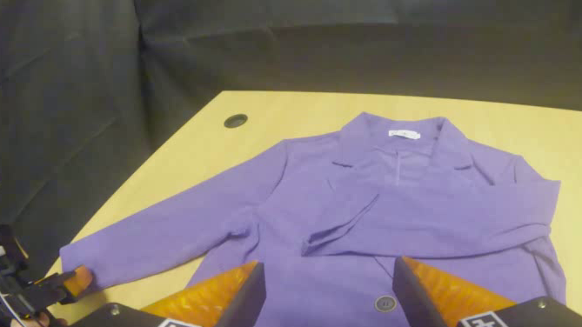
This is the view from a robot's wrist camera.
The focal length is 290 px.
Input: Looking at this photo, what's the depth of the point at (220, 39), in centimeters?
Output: It's roughly 62.3 cm from the lens.
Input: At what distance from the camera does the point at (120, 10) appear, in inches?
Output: 24.4 in, roughly.
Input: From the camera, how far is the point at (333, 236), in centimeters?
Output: 30.9 cm, roughly.
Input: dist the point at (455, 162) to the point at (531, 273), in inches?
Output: approx 8.5 in
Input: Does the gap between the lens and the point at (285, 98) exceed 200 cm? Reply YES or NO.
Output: NO
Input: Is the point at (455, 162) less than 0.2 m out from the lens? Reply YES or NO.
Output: NO
